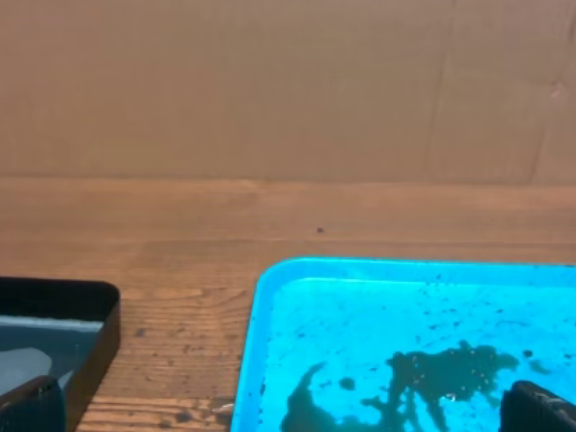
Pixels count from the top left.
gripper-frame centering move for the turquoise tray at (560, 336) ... 21.4 centimetres to the right and 14.5 centimetres down
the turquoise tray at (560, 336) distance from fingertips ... 33.1 centimetres
